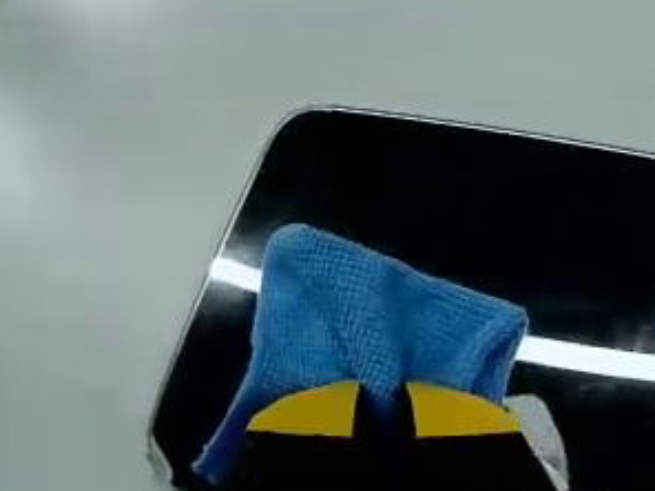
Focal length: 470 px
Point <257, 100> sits 0.211 m from the camera.
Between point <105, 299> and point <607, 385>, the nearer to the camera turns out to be point <607, 385>.
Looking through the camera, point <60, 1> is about 0.374 m away.
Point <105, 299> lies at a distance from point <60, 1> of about 0.368 m.
